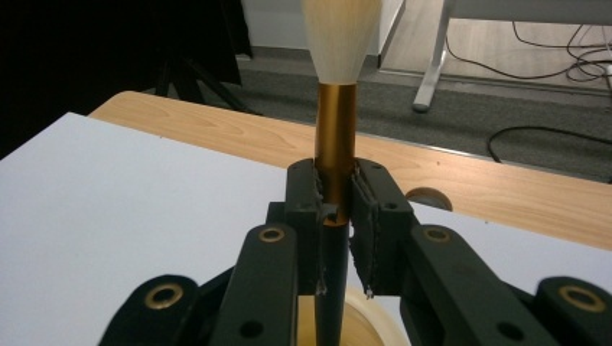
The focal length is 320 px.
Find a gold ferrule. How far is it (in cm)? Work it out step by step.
Location: (337, 117)
Edge pixels: (332, 225), (337, 85)
Apparent span = √((337 − 332)² + (225 − 85)²) = 140 px
True span ≈ 4.1 cm
Depth = focal length × true span / apparent span = 320 × 4.1 / 140 = 9.4 cm
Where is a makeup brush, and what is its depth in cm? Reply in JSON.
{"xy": [341, 19], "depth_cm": 8.0}
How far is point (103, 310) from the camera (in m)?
0.272
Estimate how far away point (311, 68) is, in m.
1.721
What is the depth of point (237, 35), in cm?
179.6
